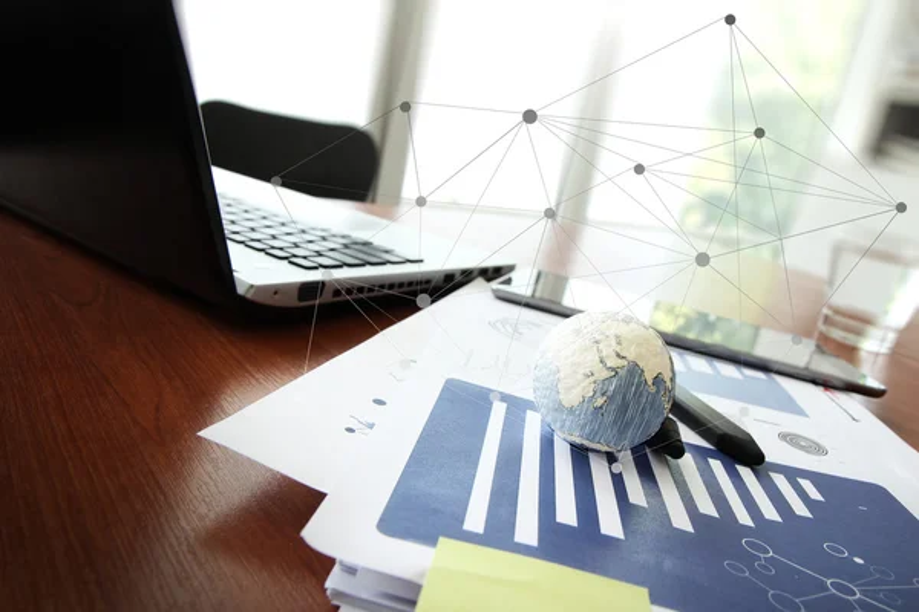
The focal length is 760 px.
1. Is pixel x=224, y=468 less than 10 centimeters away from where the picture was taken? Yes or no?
no
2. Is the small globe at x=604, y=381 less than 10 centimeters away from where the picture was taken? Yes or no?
no
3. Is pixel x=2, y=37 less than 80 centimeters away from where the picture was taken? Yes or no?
yes
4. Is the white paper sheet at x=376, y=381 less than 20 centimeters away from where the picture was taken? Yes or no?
no
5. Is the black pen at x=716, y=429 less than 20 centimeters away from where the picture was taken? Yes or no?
no
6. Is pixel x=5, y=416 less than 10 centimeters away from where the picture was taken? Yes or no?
no
